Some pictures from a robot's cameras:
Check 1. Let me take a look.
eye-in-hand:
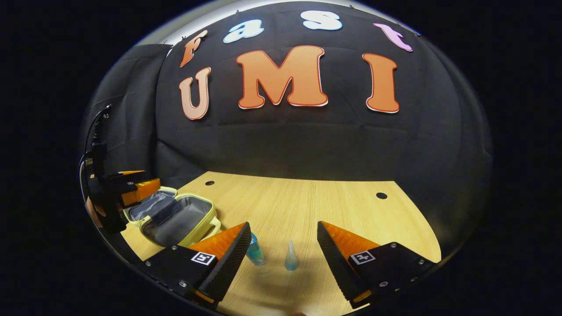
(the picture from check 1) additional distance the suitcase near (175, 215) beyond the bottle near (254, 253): 0.16 m
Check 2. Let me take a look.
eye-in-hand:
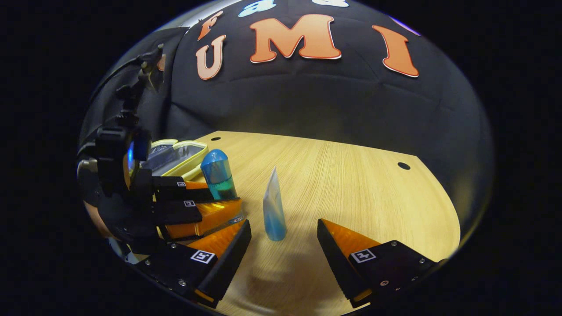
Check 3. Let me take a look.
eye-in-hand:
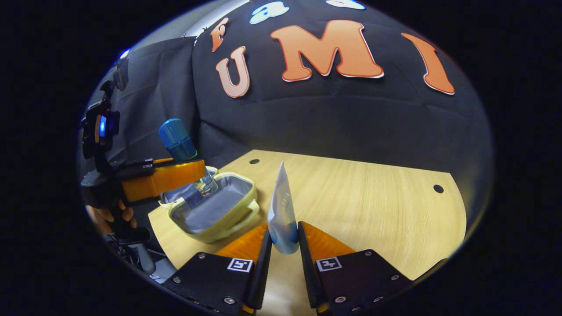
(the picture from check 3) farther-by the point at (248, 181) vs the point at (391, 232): 0.22 m
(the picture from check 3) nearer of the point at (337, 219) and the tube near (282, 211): The tube near (282, 211)
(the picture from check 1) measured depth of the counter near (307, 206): 0.49 m
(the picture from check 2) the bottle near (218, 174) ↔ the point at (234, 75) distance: 0.58 m
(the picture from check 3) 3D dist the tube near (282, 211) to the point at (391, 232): 0.33 m
